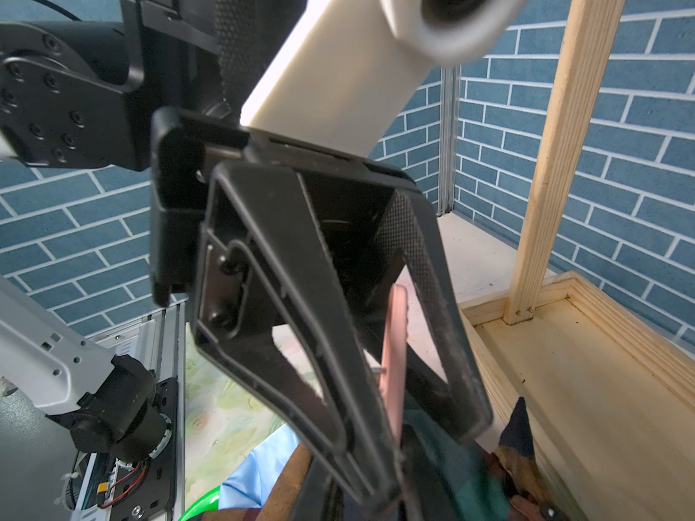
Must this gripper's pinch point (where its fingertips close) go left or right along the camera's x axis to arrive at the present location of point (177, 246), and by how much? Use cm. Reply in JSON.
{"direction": "left", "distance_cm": 5.6}

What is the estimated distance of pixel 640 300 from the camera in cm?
47.5

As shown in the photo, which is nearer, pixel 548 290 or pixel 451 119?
pixel 548 290

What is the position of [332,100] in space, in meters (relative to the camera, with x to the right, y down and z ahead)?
(-0.004, -0.045, 0.090)

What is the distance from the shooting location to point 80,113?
14.5cm

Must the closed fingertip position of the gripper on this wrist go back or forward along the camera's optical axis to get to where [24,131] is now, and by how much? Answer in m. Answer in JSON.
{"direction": "forward", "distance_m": 0.055}

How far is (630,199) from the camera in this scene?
17.38 inches

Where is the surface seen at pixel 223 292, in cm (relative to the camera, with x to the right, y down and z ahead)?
(-3.6, 0.9, 8.7)

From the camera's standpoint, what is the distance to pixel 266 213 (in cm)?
7.0

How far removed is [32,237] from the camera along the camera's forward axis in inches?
20.34

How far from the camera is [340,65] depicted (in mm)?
81

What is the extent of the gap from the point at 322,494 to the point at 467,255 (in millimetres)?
645

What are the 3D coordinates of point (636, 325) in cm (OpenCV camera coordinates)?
(41.1, 8.7, 39.2)

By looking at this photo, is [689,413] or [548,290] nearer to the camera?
[689,413]

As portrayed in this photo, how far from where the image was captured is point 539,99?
0.521m

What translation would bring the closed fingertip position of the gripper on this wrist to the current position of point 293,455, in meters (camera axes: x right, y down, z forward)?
(-0.047, 0.089, 0.134)

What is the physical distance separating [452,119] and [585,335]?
519mm

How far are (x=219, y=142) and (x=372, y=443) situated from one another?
8.2 centimetres

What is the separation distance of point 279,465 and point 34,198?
554mm

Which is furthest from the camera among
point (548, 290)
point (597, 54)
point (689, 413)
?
point (548, 290)

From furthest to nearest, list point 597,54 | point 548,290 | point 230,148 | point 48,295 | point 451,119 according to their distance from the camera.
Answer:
1. point 451,119
2. point 48,295
3. point 548,290
4. point 597,54
5. point 230,148

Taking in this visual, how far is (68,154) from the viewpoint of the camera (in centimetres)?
15.5

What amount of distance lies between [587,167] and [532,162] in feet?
0.340

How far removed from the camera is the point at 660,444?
0.319m

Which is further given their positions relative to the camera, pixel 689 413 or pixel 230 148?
pixel 689 413

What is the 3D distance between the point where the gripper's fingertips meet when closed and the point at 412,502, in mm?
34

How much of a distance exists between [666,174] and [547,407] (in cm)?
35.2
